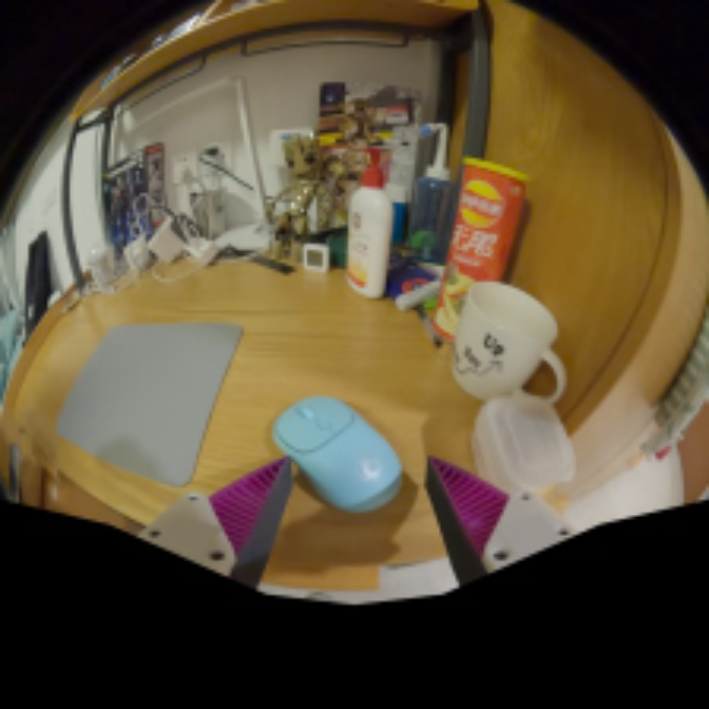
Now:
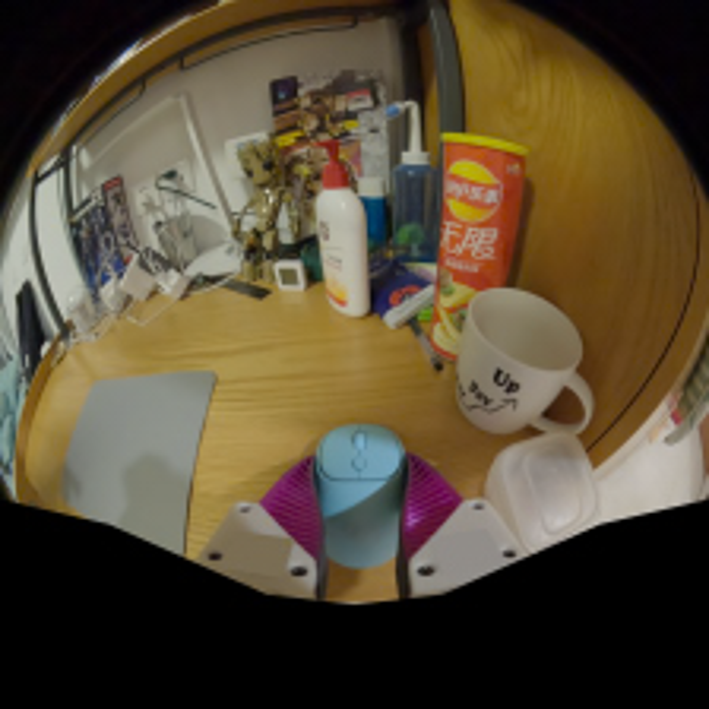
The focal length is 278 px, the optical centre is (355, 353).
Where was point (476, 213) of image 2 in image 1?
[482, 221]
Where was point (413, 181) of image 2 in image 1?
[433, 193]
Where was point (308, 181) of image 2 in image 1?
[340, 179]
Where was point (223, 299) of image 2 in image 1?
[249, 270]
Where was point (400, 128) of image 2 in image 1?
[428, 145]
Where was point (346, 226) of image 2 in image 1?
[376, 219]
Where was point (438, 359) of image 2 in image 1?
[438, 338]
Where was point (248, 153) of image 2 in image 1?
[293, 145]
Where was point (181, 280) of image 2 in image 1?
[211, 248]
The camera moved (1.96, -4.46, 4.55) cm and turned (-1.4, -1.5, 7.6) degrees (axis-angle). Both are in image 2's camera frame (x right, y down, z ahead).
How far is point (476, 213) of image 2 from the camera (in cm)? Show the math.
Match in image 1: (482, 221)
Lens distortion: too large to triangulate
Depth ~ 16.7 cm
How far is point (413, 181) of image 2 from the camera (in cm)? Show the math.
Match in image 1: (433, 193)
Lens distortion: too large to triangulate
Depth ~ 30.8 cm
